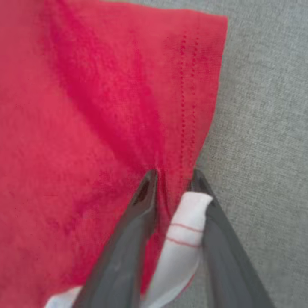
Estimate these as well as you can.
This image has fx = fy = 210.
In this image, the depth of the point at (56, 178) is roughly 4.0 in.
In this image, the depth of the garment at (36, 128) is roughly 4.1 in.
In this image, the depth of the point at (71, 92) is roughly 4.1 in.
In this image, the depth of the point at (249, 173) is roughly 3.6 in.
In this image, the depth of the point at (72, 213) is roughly 3.9 in.
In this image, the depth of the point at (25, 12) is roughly 4.3 in.
